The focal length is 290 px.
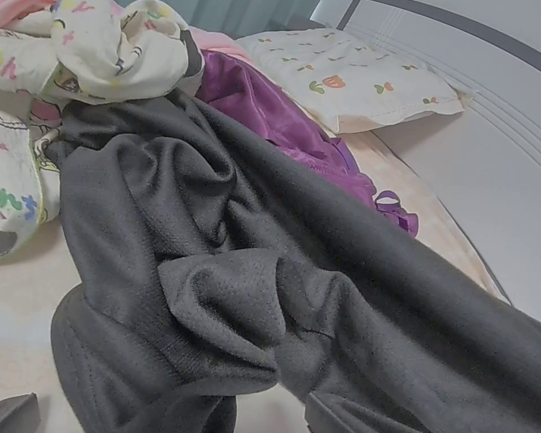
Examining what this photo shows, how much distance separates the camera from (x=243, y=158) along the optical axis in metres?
0.171

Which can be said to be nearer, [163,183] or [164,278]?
[164,278]

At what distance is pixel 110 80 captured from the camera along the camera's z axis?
0.126 m

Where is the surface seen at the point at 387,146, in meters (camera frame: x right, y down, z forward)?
(0.333, -0.197, 0.851)

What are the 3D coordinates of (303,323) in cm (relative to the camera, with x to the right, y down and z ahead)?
(1.6, 4.5, 12.5)

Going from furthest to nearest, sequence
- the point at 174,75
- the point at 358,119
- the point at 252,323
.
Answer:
the point at 358,119 > the point at 174,75 > the point at 252,323

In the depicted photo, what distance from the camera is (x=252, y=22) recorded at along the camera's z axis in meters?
1.356

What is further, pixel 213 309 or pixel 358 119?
pixel 358 119

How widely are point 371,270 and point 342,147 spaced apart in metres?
0.266

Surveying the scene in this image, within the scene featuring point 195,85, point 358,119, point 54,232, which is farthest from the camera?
point 358,119

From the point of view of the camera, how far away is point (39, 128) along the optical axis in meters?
0.136

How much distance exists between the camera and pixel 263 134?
0.786 ft

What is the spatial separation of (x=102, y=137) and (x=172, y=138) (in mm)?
39

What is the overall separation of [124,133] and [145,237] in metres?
0.069

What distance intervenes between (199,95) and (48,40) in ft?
0.470

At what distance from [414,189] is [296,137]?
52.5 cm

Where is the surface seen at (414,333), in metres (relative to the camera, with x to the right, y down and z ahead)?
(0.067, 0.049, 0.126)

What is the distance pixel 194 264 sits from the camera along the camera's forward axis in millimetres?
109

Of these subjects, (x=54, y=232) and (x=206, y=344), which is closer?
(x=206, y=344)

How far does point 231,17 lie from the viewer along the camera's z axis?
1292 millimetres

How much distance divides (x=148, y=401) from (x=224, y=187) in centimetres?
11.8

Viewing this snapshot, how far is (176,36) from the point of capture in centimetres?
17.2

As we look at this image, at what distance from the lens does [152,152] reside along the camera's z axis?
0.468 ft
